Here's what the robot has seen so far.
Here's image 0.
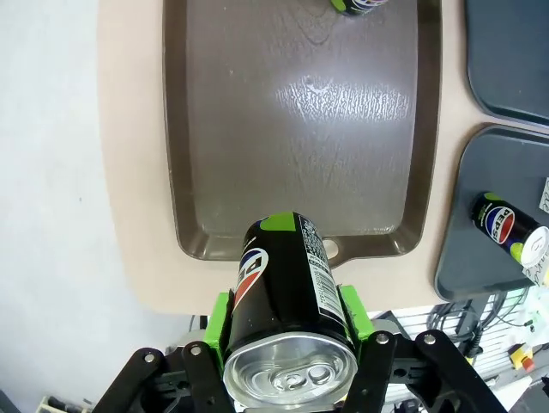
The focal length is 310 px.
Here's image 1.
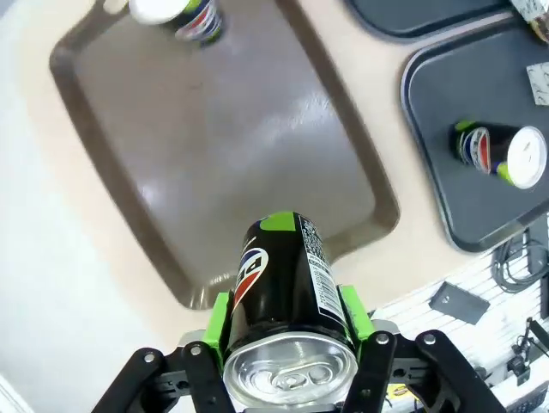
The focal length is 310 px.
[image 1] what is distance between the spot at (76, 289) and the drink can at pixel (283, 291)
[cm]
44.5 cm

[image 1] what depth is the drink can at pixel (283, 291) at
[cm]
11.4 cm

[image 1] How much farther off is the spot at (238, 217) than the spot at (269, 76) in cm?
5.7 cm

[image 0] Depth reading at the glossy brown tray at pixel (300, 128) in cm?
31.6 cm

